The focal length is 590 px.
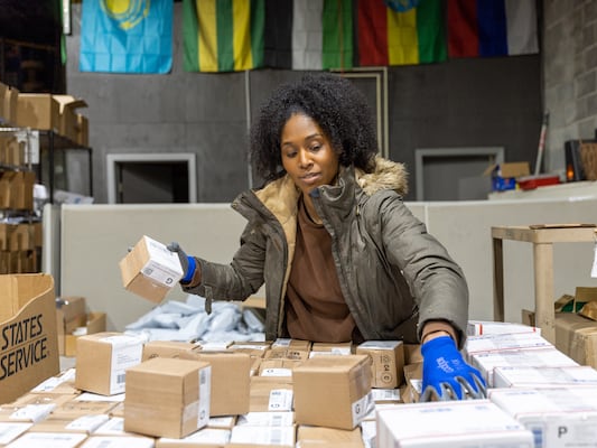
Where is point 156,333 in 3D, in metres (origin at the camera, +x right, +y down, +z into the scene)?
(-0.79, 0.60, 3.27)

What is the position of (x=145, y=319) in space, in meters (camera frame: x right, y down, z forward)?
(-0.90, 0.56, 3.47)

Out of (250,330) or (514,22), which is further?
(514,22)

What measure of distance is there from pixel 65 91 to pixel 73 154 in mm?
768

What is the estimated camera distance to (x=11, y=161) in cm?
407

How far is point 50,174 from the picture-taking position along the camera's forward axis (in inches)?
188

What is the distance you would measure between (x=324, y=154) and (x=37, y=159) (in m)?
3.38

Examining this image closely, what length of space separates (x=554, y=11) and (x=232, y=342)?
18.7ft

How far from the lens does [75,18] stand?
6.41m

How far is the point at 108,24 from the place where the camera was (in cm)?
607

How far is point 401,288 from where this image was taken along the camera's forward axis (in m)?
1.73

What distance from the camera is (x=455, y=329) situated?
1230mm

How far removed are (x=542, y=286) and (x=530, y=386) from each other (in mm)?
692

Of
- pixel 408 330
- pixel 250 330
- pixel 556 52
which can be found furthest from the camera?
pixel 556 52

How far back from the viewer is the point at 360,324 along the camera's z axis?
1707 mm

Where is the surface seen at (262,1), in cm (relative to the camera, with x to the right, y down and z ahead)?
(-38, -233, 620)

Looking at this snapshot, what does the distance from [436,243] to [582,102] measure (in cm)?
475

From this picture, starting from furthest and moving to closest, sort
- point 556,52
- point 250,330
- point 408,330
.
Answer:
point 556,52
point 250,330
point 408,330

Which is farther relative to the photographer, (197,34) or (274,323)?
(197,34)

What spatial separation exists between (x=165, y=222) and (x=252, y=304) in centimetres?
77

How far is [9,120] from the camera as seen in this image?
13.5ft

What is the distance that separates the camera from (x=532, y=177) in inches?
201
